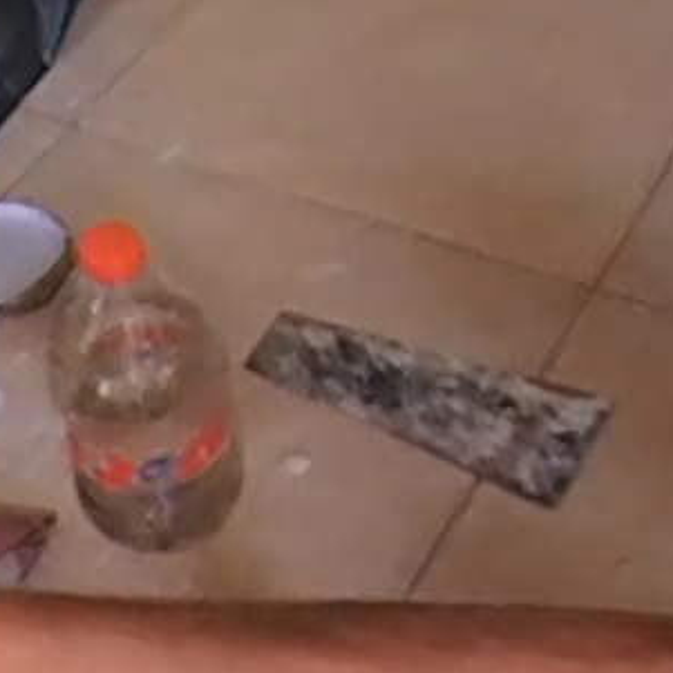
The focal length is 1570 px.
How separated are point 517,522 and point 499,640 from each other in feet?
1.635

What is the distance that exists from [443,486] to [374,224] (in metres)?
0.215

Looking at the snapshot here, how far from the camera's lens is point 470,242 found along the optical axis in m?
1.002

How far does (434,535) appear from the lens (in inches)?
34.37

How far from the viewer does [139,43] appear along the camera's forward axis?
1.147m

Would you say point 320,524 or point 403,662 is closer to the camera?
point 403,662

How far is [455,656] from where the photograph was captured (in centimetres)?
36.7

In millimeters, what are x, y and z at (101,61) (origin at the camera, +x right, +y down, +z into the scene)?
(-174, -204, 1161)

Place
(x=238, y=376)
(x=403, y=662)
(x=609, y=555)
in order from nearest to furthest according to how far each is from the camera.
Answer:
(x=403, y=662)
(x=609, y=555)
(x=238, y=376)

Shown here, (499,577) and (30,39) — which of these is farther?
(30,39)

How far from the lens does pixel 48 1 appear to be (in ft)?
3.920

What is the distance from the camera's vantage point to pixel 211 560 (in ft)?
2.831

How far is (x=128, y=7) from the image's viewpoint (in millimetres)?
1175

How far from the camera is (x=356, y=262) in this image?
3.419 ft

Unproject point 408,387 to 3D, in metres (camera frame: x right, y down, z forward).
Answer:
(0.043, 0.031, 0.945)

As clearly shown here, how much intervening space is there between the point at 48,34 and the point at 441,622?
896 millimetres

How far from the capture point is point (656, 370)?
0.936 meters

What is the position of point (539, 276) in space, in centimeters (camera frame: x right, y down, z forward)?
(13.0, -3.9, 101.1)

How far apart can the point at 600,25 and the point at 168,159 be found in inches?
12.55

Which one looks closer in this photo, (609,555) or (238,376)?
(609,555)

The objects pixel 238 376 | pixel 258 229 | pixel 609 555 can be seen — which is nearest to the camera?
pixel 609 555

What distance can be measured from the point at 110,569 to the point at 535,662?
1.702 feet

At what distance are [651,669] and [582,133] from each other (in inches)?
34.42
